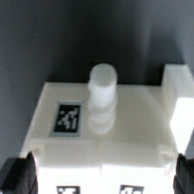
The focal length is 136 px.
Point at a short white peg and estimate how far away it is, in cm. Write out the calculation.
Pixel: (102, 87)
Edge pixels: (89, 98), (116, 99)
Apparent size = √((116 − 89)² + (99 − 98)²) = 27 px
Actual size ≈ 2.1 cm
Distance from the camera = focal length × actual size ÷ apparent size = 136 × 2.1 ÷ 27 = 10.6 cm
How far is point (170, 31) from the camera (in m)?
0.123
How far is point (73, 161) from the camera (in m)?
0.100
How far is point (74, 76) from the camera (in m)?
0.142
